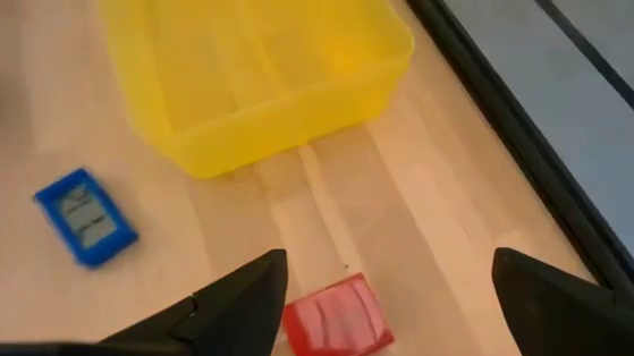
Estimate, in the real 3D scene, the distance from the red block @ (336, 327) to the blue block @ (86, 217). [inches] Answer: 7.1 in
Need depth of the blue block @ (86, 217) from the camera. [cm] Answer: 24.0 cm
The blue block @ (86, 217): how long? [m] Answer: 0.065 m
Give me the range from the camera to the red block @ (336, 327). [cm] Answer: 20.8 cm
